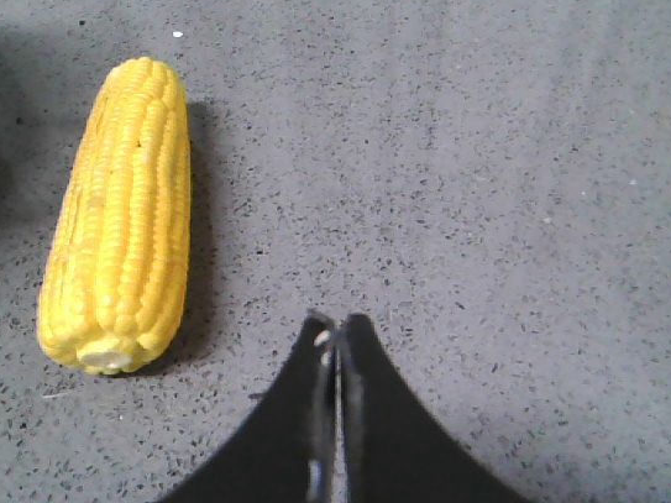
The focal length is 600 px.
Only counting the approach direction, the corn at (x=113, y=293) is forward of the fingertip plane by 85mm.
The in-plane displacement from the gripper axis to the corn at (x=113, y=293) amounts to 76mm to the left and 34mm down.
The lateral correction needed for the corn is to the left.
